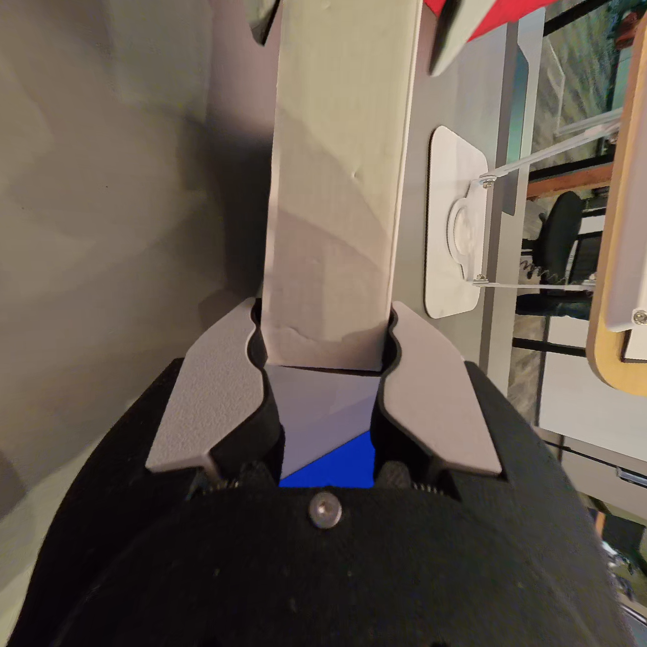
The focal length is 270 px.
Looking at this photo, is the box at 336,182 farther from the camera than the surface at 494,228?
no
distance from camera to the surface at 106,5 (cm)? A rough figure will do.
12 centimeters
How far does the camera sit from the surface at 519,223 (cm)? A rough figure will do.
54 centimeters
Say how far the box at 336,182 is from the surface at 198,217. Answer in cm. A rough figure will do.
10 centimeters
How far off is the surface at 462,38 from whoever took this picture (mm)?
123 millimeters
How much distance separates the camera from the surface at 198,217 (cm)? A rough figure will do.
16 centimeters
